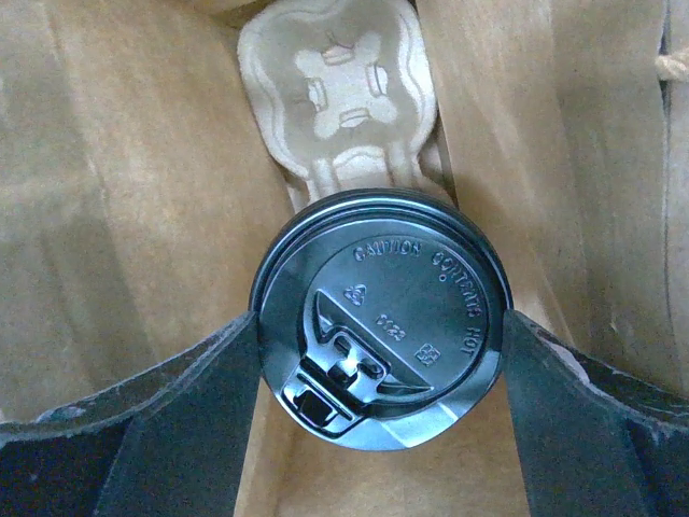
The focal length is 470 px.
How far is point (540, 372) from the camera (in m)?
0.100
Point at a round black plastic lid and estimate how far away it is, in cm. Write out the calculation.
Pixel: (382, 295)
Endpoints: (354, 447), (400, 190)
Apparent span = sqrt((400 - 354)^2 + (447 - 190)^2) = 261 px
True span ≈ 7.9 cm
Depth = focal length * true span / apparent span = 470 * 7.9 / 261 = 14.2 cm
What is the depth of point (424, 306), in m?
0.141
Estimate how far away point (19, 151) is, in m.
0.115
